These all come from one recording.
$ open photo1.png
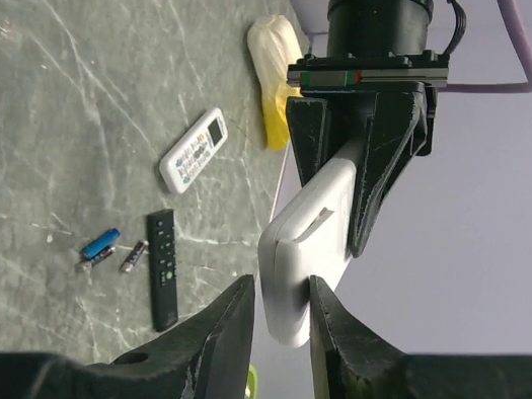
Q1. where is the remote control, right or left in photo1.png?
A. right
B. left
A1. B.

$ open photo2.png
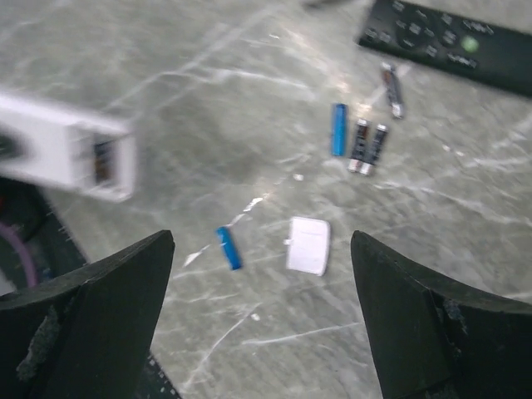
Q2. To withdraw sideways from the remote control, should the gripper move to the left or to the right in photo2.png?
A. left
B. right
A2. A.

